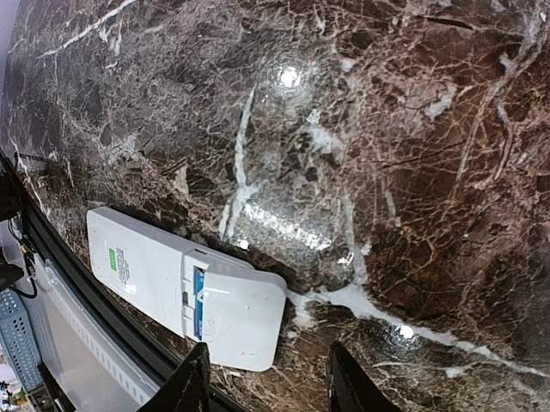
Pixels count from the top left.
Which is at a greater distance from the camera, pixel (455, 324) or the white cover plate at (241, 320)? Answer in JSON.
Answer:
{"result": "white cover plate at (241, 320)"}
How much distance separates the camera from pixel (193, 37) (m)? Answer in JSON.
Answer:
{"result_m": 0.133}
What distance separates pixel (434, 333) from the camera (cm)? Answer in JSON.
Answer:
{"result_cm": 9.8}
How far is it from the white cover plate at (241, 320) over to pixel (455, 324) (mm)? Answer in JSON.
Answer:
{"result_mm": 91}
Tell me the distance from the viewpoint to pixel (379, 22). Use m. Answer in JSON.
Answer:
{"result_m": 0.090}
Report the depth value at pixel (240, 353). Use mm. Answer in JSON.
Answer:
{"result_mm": 129}
